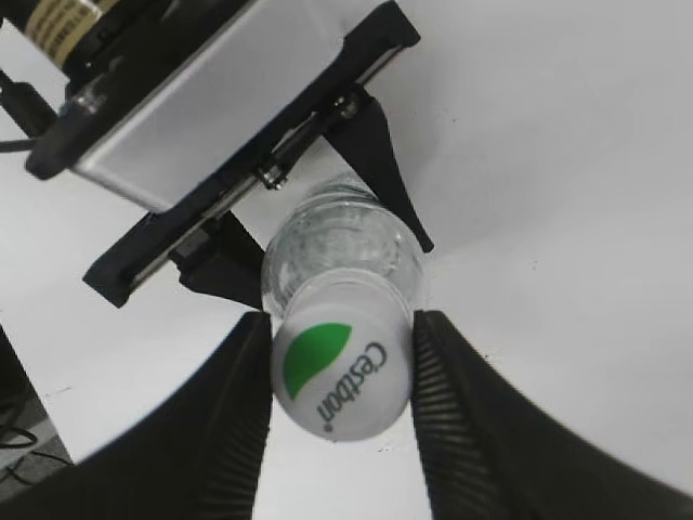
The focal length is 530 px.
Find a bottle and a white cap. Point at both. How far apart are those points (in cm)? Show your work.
Bottle: at (332, 251), depth ≈ 16.9 cm
White cap: at (342, 341), depth ≈ 10.9 cm
Offset in the image plane ≈ 1.8 cm
Depth offset = 16.9 − 10.9 = 6.0 cm
Distance = √(offset in the image plane² + depth offset²) = √(1.8² + 6.0²) = 6.3 cm
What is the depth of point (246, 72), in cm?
12.3
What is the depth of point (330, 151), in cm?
28.2
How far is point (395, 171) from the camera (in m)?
0.214
